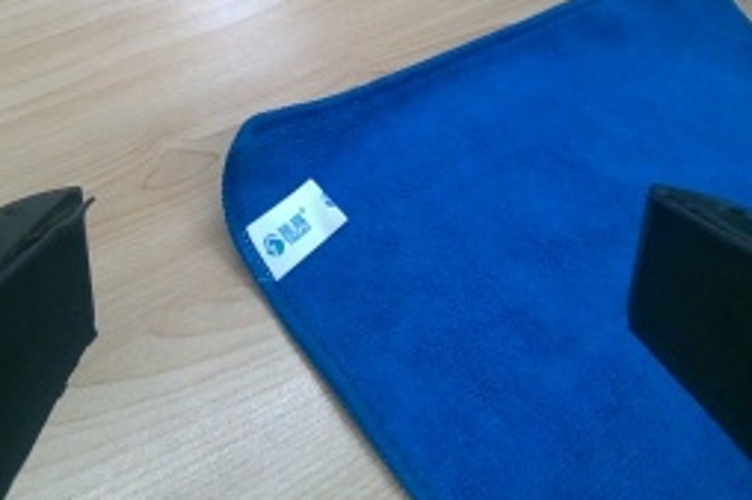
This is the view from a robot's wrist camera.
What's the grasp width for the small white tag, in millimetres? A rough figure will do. About 20 mm across.
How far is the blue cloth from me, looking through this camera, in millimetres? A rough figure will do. It's about 262 mm away.
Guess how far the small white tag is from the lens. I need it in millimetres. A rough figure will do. Somewhere near 230 mm.
